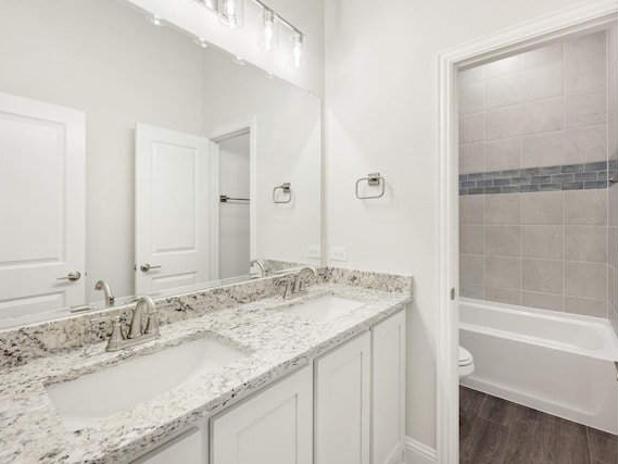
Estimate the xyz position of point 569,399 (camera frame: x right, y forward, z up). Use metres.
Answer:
(1.69, 1.95, -1.08)

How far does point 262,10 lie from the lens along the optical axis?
5.06ft

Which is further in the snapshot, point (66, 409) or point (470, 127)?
point (470, 127)

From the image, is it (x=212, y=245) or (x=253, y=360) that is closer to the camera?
(x=253, y=360)

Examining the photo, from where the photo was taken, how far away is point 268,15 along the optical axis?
59.2 inches

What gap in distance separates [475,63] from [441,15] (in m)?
0.30

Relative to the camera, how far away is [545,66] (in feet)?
8.39

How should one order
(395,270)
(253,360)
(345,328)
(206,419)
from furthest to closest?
(395,270), (345,328), (253,360), (206,419)

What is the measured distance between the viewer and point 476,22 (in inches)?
55.7

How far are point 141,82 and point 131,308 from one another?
0.82 m

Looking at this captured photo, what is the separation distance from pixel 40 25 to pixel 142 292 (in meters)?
0.89

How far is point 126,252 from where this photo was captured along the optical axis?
1.14 metres

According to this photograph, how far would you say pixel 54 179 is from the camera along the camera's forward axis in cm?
95

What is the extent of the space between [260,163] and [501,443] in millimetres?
2114

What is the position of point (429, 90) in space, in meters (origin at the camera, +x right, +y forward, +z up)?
(0.61, 1.54, 0.72)

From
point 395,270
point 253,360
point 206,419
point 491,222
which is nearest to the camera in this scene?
point 206,419

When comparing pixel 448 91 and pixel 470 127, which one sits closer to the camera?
pixel 448 91

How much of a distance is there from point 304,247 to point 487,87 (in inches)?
96.3

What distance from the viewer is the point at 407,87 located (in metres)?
1.62

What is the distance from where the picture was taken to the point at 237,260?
153 centimetres

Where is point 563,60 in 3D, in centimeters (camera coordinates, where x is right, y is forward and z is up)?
(210, 248, 141)

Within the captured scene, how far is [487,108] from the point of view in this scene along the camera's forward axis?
2870 millimetres

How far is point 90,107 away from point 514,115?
314 centimetres
